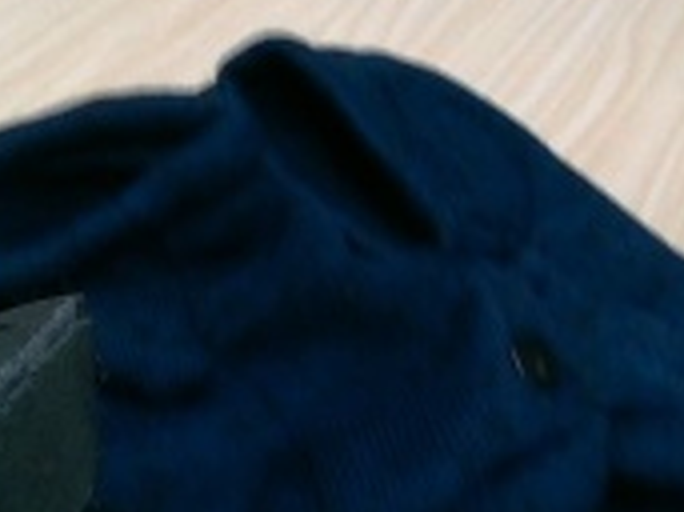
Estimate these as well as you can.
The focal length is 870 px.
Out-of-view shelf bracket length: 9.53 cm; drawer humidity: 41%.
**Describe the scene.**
A dark blue piece of fabric, apparently a garment, lies rumpled on a pale surface with a wood-grain look. A small dark button-like spot is visible on the right side of the fabric. A dark grey-green object with a lighter edge shows at the lower left, probably part of the gripper.

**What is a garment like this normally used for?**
It is normally worn to cover the body and keep it warm.

**Compared with the spot at pixel [30, 102], is the navy garment at [402, 334] farther from the camera? True or false?**
False.

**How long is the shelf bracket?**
The shelf bracket is 9.53 cm long.

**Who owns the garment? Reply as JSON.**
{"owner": null, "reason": "can't tell from the photo"}

